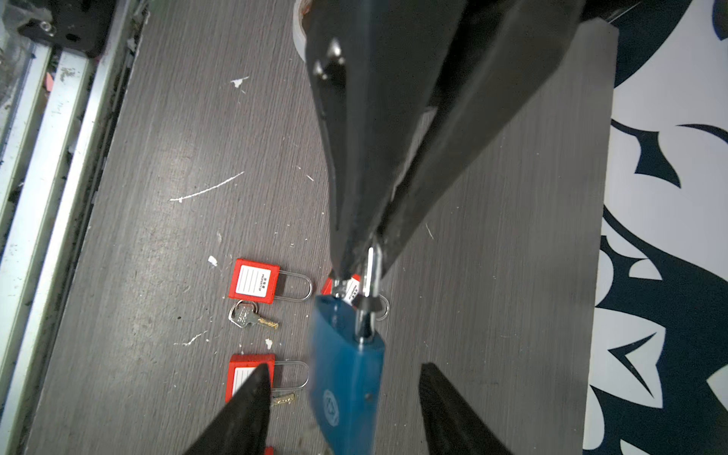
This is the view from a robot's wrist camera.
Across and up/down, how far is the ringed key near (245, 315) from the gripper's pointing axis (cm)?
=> You'd move 11.2cm to the left and 11.8cm down.
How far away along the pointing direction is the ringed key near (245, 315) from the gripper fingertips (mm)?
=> Approximately 151mm.
